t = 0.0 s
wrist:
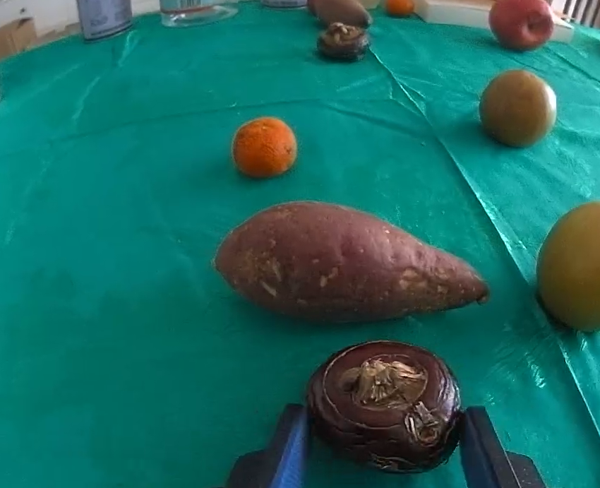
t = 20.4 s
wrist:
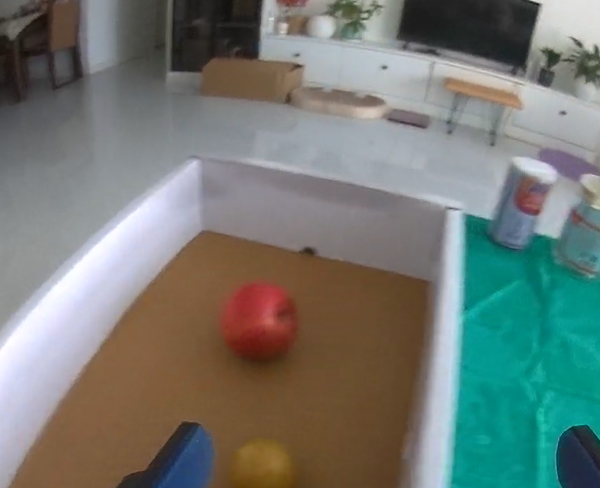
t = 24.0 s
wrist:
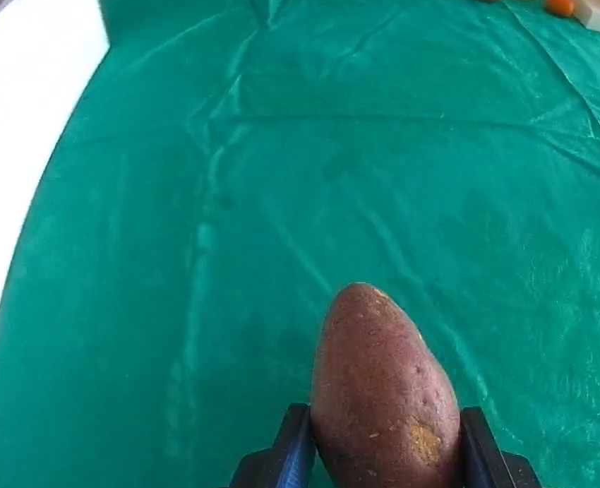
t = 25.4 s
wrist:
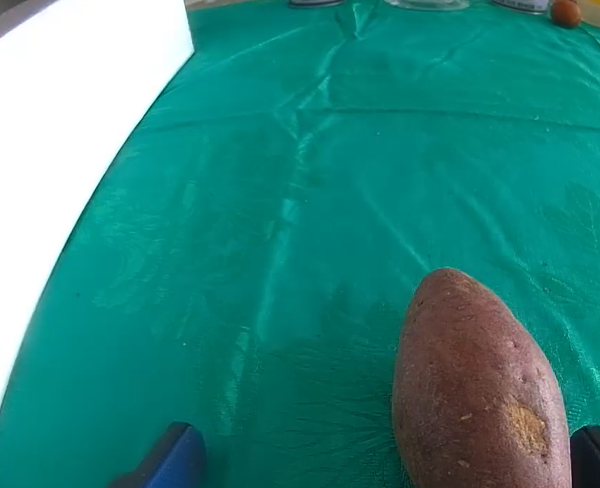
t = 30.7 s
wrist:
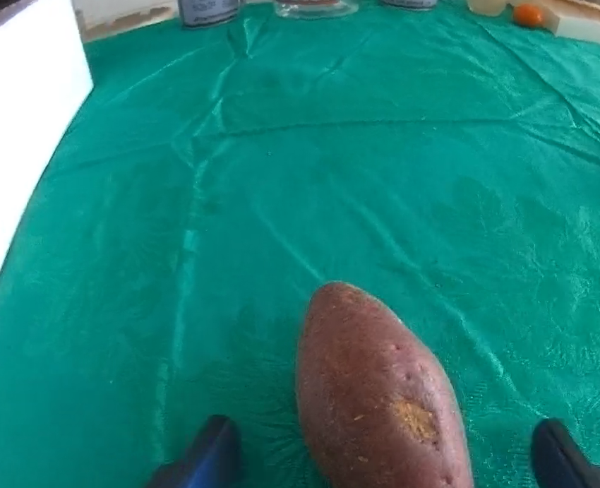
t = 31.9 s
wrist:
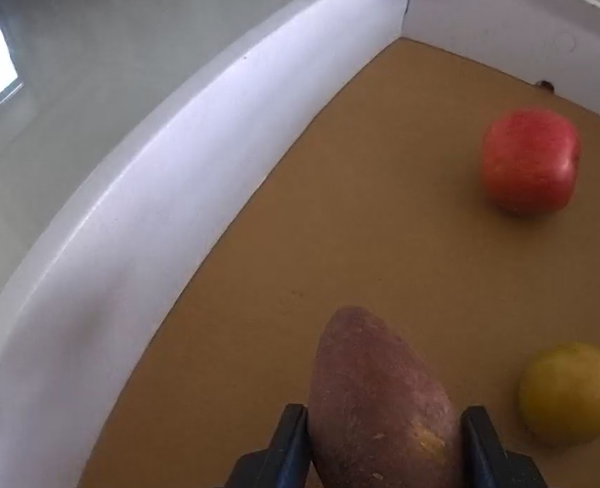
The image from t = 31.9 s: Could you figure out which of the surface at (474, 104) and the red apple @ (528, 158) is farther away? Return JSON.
{"result": "surface at (474, 104)"}

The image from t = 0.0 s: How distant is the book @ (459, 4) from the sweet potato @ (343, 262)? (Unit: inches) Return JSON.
{"result_in": 17.1}

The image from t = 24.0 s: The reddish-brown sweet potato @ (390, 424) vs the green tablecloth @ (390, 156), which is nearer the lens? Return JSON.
{"result": "reddish-brown sweet potato"}

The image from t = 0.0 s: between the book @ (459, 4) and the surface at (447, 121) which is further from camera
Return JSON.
{"result": "book @ (459, 4)"}

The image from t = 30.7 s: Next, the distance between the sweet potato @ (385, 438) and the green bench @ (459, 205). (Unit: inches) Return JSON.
{"result_in": 5.1}

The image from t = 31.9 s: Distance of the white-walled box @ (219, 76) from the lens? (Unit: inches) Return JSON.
{"result_in": 7.1}

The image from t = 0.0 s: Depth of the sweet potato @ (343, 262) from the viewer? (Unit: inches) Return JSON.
{"result_in": 5.2}

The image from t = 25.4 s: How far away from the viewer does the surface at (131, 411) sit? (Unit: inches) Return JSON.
{"result_in": 4.9}

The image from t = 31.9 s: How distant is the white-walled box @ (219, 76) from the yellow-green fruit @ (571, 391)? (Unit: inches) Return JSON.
{"result_in": 7.9}

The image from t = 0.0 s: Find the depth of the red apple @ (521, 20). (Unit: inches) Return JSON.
{"result_in": 13.9}

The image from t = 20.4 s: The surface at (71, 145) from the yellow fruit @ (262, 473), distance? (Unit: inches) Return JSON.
{"result_in": 99.8}

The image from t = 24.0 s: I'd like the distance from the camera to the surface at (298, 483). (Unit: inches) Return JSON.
{"result_in": 3.6}

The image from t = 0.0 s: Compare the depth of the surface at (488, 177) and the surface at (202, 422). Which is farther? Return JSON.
{"result": "surface at (488, 177)"}

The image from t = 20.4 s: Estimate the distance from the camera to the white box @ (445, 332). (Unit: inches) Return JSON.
{"result_in": 11.0}

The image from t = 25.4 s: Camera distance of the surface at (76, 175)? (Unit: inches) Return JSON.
{"result_in": 7.8}

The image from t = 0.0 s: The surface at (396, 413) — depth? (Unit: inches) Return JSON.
{"result_in": 4.0}

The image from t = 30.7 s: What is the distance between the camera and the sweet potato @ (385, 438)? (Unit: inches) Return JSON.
{"result_in": 3.2}

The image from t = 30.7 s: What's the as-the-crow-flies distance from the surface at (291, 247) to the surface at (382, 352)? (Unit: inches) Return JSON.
{"result_in": 3.3}

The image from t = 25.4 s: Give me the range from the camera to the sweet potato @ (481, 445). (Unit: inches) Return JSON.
{"result_in": 2.7}

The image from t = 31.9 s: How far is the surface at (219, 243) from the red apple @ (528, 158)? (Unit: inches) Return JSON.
{"result_in": 7.0}

